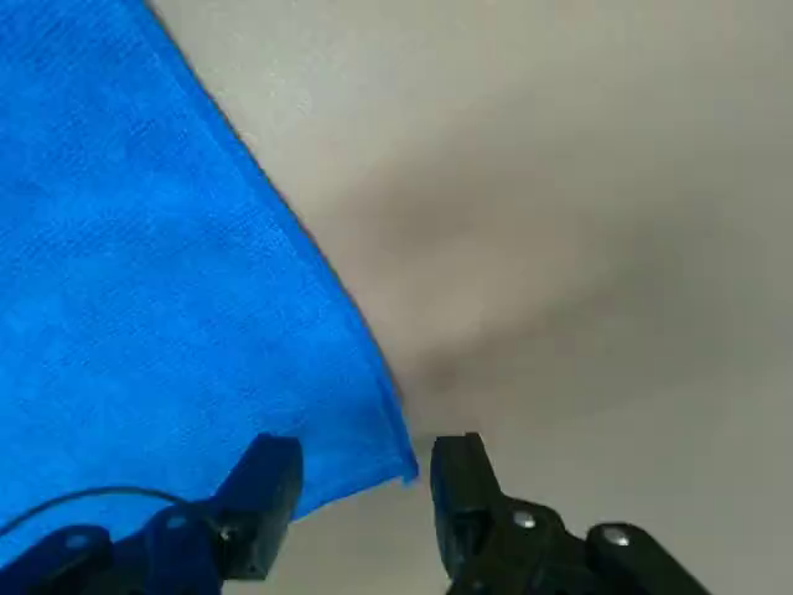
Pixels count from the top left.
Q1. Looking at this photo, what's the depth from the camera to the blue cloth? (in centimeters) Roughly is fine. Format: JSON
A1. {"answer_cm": 17}

